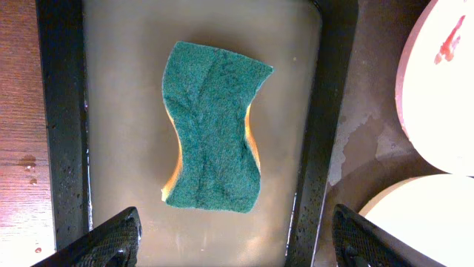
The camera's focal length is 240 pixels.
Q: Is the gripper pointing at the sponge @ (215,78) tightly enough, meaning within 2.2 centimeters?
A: No.
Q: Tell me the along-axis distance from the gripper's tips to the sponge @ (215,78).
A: ~8.8 centimeters.
